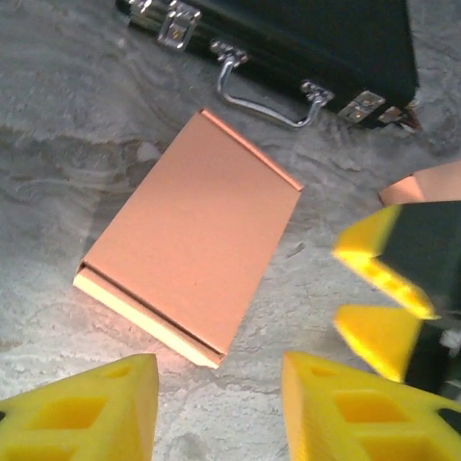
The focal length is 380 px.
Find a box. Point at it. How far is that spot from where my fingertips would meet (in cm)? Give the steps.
Where the fingertips would meet: pixel (217, 373), depth: about 9.3 cm
Box: pixel (179, 262), depth: about 23.4 cm
Ahead = object depth - fingertip depth = 23.4 - 9.3 = 14.1 cm
Right of the fingertips: about -2.2 cm
Down from the fingertips: about -1.6 cm
Distance = sqrt(ahead^2 + right^2 + down^2) = sqrt(14.1^2 + (-2.2)^2 + (-1.6)^2) = 14.4 cm
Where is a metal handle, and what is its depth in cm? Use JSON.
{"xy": [232, 57], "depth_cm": 32.6}
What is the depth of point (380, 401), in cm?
6.9
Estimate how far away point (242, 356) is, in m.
0.278
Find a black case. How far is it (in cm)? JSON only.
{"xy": [339, 55], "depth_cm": 33.7}
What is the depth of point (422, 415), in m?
0.061
